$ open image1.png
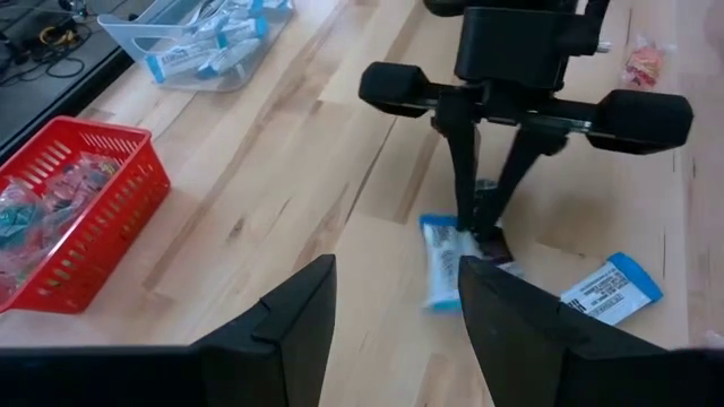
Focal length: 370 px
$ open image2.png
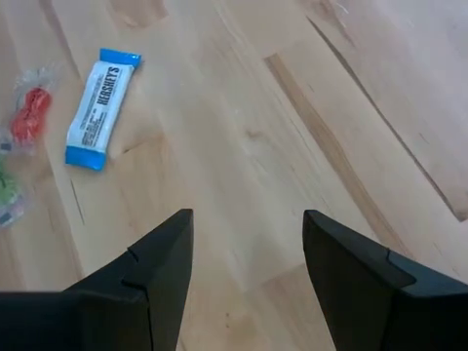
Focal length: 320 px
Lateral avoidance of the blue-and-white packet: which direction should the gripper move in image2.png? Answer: right
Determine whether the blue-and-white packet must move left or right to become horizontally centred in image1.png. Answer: left
